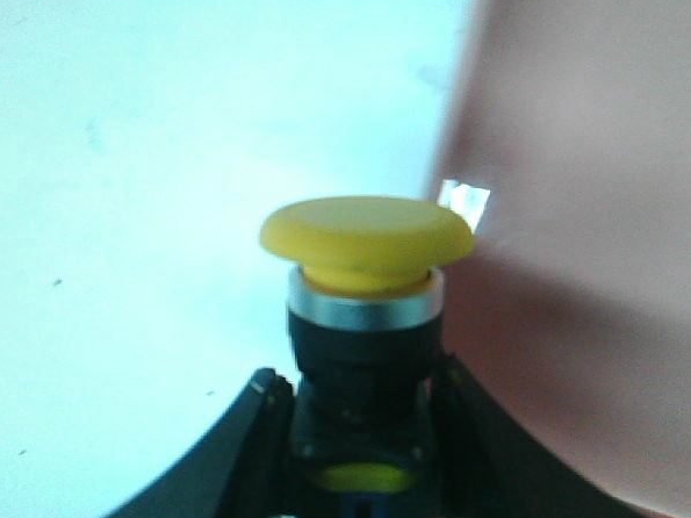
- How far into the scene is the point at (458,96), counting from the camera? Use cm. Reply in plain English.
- Relative to the camera, the point at (458,96) sits at a depth of 24.7 centimetres.
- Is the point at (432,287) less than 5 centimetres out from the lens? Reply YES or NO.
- NO
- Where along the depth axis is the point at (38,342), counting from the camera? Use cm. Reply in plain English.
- The picture puts the point at (38,342) at a depth of 28.6 centimetres.
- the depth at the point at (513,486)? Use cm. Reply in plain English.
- Measured from the camera, the point at (513,486) is 7.1 centimetres away.
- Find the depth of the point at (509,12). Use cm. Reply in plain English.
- Seen from the camera, the point at (509,12) lies at a depth of 23.9 centimetres.
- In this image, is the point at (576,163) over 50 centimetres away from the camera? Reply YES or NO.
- NO
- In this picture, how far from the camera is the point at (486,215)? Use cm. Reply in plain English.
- The distance from the camera to the point at (486,215) is 25.3 centimetres.
